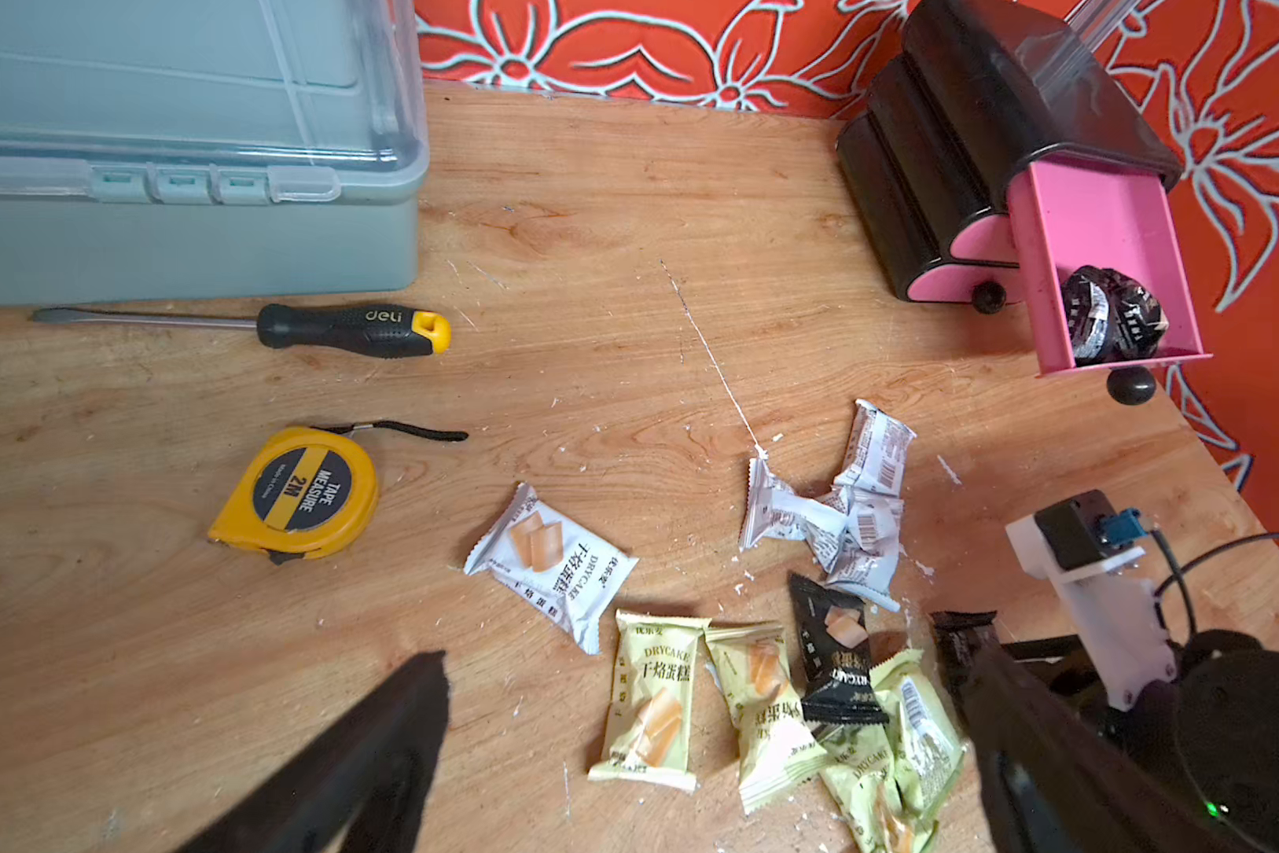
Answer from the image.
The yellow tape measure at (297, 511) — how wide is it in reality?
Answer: 0.061 m or so.
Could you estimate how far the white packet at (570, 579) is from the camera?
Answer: 0.288 m.
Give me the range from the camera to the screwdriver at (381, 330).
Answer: The screwdriver at (381, 330) sits about 0.314 m away.
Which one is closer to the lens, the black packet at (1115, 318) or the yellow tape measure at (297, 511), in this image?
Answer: The yellow tape measure is closest.
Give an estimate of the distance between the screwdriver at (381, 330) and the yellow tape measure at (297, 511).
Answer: I get 0.103 m.
